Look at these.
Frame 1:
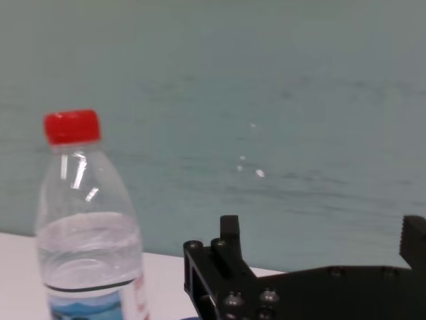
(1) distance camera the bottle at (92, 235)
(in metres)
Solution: About 0.257 metres.
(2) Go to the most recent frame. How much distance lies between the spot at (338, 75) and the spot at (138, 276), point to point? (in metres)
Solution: About 0.303 metres.
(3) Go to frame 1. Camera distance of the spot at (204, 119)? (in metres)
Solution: About 0.536 metres.
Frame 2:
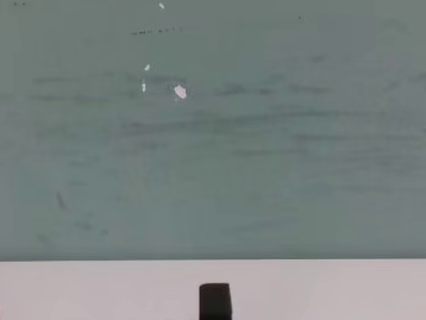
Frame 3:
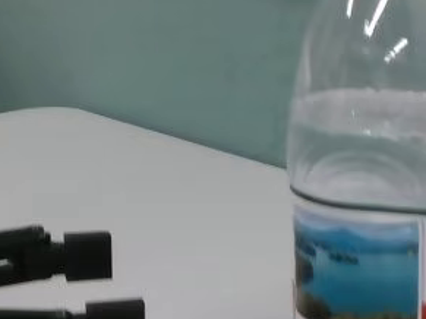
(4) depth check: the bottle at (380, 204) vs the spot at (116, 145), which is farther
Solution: The spot at (116, 145).
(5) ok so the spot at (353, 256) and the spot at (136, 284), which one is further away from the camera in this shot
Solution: The spot at (136, 284).
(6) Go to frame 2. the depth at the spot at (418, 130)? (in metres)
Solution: About 0.467 metres.
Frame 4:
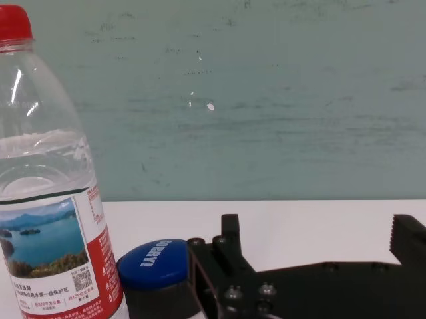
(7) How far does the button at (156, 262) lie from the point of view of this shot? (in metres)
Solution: About 0.316 metres.
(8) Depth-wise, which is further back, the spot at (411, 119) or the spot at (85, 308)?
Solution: The spot at (411, 119).
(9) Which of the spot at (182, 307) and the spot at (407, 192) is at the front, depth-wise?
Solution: The spot at (182, 307).
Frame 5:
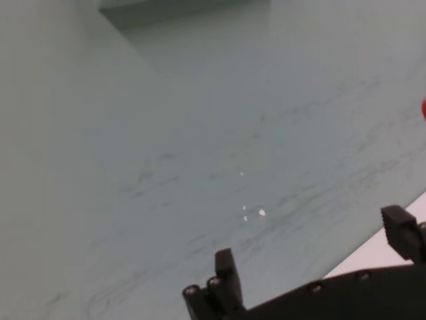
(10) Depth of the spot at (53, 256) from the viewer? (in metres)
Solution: About 0.389 metres.
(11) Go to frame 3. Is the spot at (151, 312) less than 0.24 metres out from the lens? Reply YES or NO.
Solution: NO.
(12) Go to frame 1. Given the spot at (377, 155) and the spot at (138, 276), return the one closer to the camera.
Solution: The spot at (138, 276).
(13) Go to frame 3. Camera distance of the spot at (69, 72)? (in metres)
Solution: About 1.050 metres.
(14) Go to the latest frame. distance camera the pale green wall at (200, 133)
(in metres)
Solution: About 0.476 metres.
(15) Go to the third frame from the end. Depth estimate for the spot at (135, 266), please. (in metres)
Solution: About 0.578 metres.
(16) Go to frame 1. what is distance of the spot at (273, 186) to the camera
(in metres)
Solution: About 0.519 metres.
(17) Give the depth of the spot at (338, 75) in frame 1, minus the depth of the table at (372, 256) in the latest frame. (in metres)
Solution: -0.120 metres.
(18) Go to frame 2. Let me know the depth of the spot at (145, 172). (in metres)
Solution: About 0.525 metres.
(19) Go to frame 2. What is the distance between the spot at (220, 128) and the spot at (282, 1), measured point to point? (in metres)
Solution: About 0.095 metres.
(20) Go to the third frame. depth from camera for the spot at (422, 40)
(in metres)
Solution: About 0.292 metres.
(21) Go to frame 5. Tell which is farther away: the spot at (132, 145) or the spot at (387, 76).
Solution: The spot at (387, 76).
